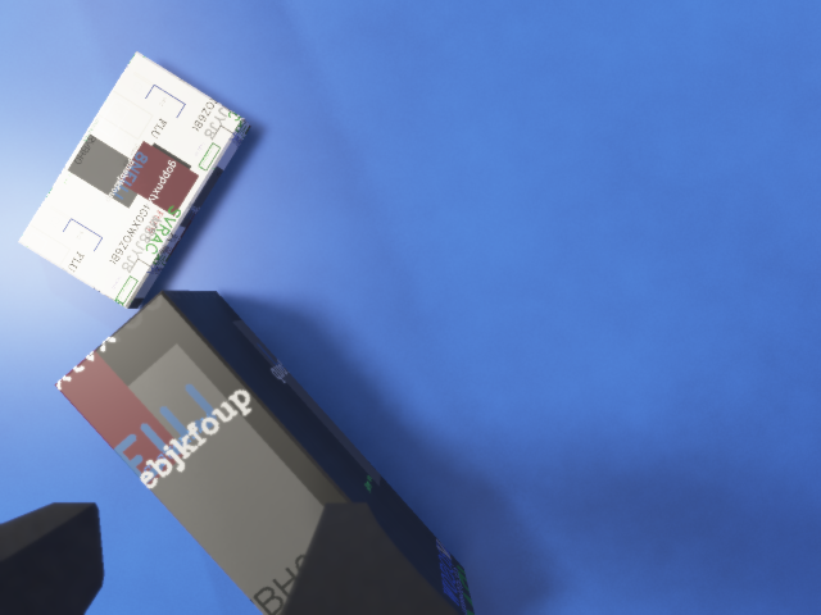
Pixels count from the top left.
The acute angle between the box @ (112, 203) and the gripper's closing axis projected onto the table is 58°.
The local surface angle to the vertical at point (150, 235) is 90°.
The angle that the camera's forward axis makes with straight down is 2°.
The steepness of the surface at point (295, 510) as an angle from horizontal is 0°.
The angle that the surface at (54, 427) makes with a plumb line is 90°.
